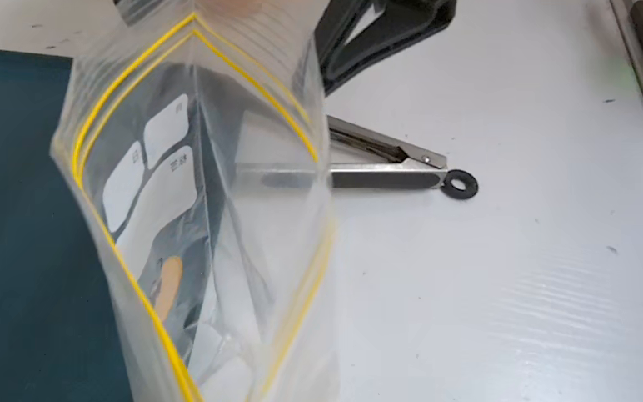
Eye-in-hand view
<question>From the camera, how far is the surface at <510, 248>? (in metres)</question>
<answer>0.374 metres.</answer>
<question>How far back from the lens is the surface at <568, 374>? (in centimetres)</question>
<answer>32.6 centimetres.</answer>
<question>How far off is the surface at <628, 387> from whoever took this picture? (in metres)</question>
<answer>0.327 metres.</answer>
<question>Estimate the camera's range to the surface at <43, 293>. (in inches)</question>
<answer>11.8 inches.</answer>
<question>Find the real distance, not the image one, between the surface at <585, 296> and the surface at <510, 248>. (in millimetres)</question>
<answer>45 millimetres.</answer>
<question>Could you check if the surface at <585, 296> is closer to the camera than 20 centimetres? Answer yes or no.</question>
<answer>No.</answer>
